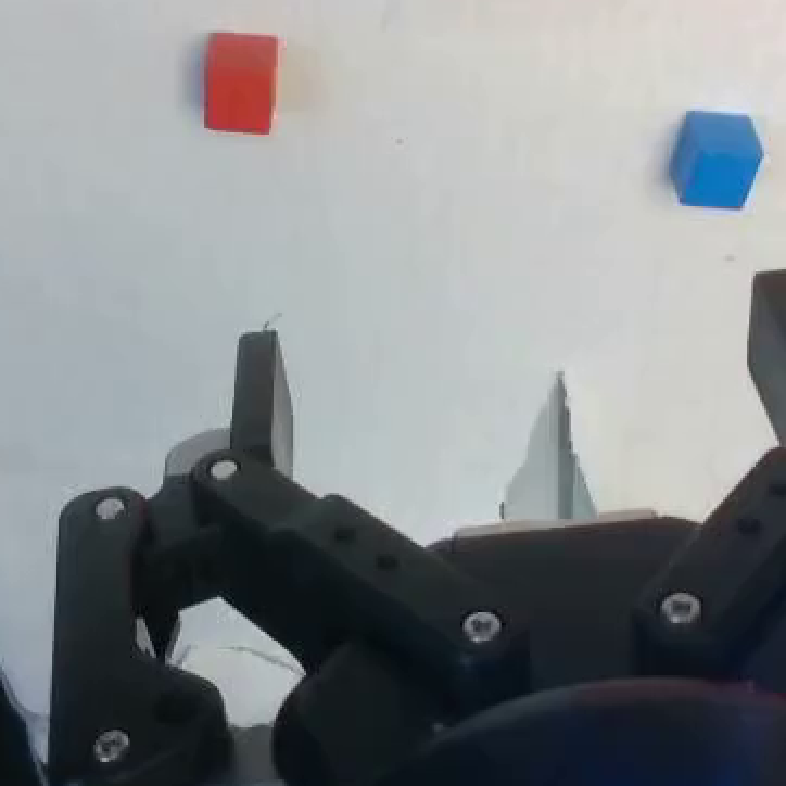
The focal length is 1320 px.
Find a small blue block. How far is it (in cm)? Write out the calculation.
Location: (717, 157)
Edge pixels: (711, 206), (720, 111)
Size in the image = sqrt((720 - 711)**2 + (206 - 111)**2) = 95 px
Actual size ~ 4.0 cm
Depth = focal length * actual size / size in the image = 1320 * 4.0 / 95 = 55.6 cm
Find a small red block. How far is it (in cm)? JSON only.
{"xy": [244, 83], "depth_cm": 54.8}
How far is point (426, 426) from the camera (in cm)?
72.2
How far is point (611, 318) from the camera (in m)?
0.663
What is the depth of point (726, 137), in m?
0.571
